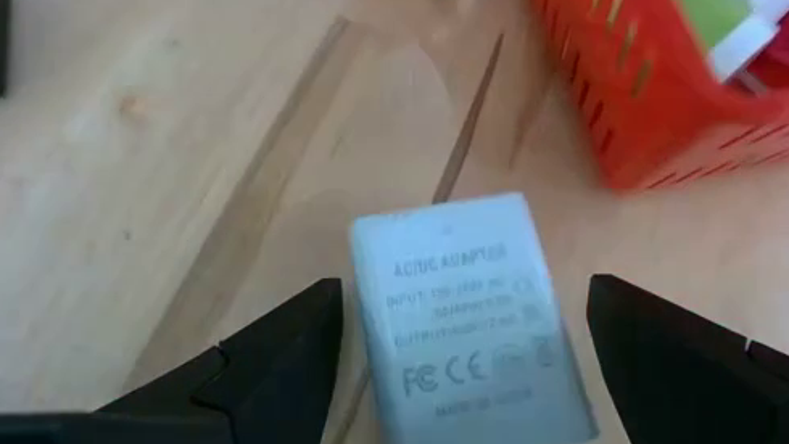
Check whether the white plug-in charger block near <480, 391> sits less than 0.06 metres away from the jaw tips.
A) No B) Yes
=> B
